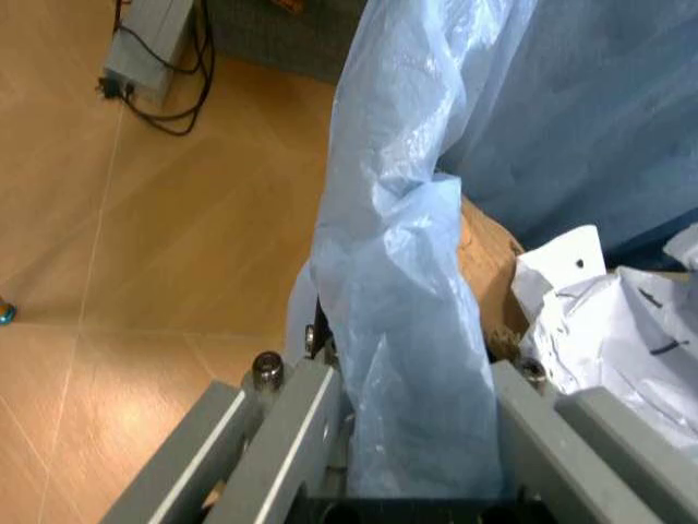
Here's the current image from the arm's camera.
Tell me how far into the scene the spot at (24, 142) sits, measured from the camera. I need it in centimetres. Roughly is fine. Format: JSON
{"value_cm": 78}
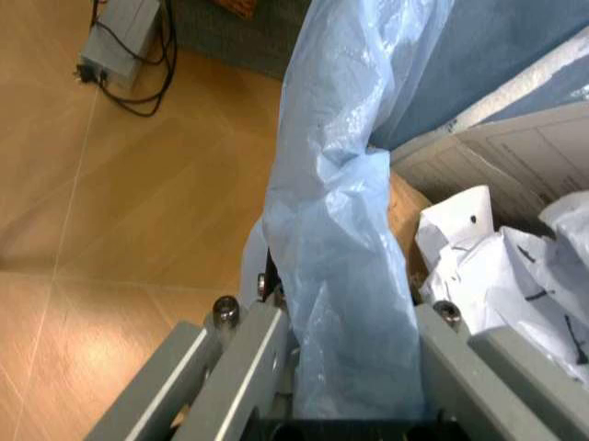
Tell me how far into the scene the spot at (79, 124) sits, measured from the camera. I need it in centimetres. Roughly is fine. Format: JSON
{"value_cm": 82}
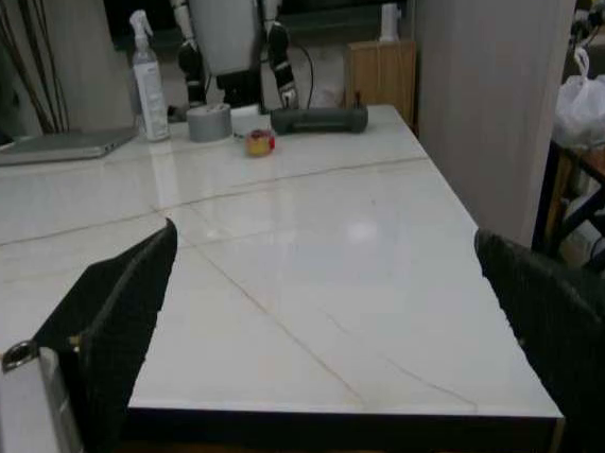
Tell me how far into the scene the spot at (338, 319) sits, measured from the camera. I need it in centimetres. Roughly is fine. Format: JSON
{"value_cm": 30}
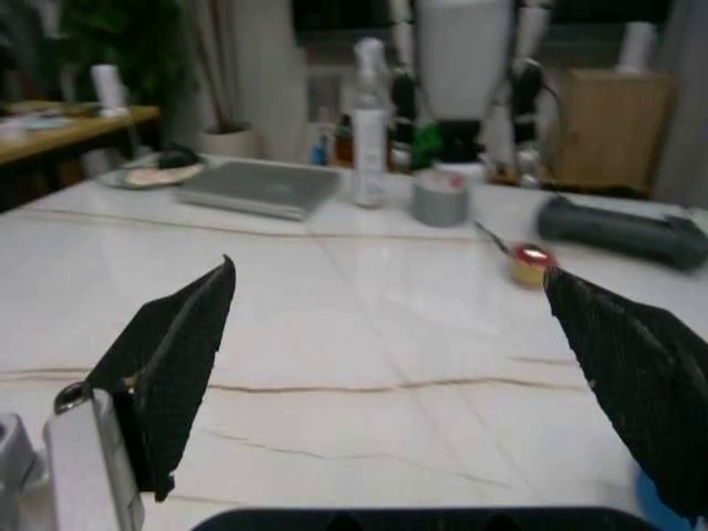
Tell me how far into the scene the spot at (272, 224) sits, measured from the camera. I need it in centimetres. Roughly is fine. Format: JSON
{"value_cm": 65}
